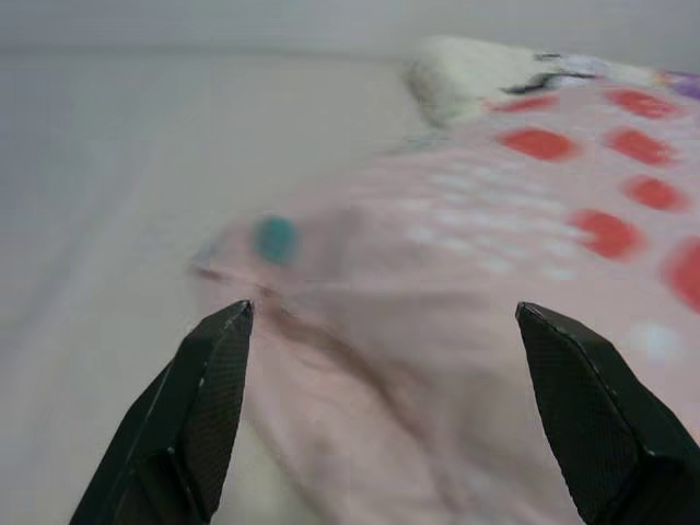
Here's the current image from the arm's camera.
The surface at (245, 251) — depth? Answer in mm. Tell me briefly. Looks like 365 mm.
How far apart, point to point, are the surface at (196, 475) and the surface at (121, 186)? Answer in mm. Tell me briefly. Just about 528 mm.
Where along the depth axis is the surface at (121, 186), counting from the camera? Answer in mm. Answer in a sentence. I'd estimate 518 mm.
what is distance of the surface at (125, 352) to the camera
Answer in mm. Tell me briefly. Approximately 365 mm.
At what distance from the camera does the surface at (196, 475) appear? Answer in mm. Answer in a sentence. It's 71 mm away.
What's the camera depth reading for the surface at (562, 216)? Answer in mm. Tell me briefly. Estimated at 309 mm.
